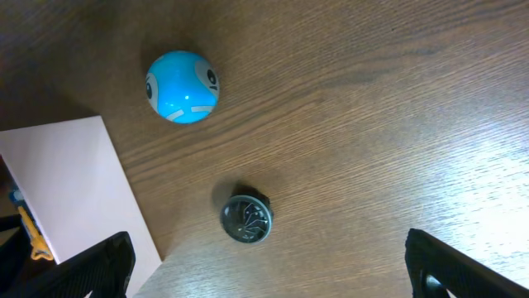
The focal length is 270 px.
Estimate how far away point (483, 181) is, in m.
0.230
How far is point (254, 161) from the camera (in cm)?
26.9
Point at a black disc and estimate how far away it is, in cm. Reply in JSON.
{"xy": [246, 215], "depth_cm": 25.9}
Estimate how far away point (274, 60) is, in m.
0.242
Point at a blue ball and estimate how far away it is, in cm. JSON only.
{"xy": [183, 79], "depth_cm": 20.6}
